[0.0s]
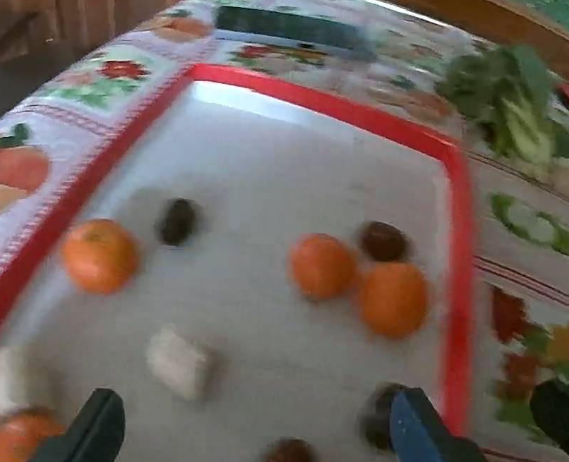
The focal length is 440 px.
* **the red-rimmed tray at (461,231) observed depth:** 9.2 in
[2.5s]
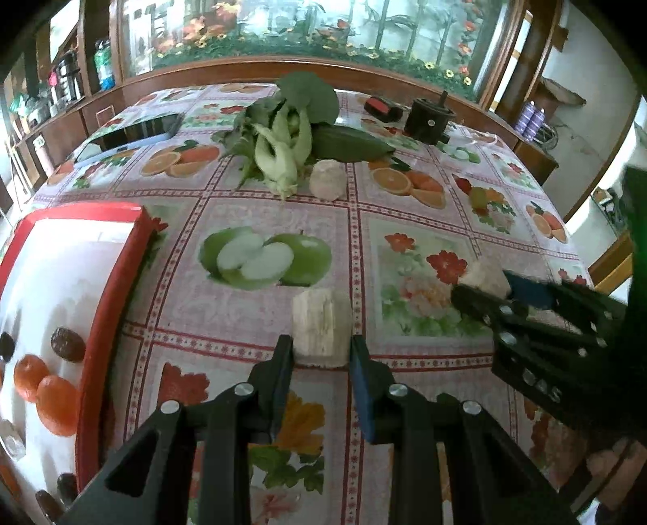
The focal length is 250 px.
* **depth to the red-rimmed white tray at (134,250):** 4.7 in
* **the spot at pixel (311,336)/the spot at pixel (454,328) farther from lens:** The spot at pixel (454,328)
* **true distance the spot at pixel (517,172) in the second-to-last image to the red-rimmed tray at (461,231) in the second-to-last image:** 6.0 in
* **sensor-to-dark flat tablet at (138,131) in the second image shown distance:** 8.9 in
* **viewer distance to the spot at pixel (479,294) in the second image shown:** 5.0 in
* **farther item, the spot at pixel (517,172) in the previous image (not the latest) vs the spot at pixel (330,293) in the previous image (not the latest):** The spot at pixel (517,172) in the previous image (not the latest)
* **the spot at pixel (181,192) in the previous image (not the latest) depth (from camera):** 9.6 in
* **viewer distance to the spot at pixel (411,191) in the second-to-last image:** 11.1 in
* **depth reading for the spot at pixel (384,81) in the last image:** 30.7 in
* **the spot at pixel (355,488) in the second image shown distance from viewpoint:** 3.6 in
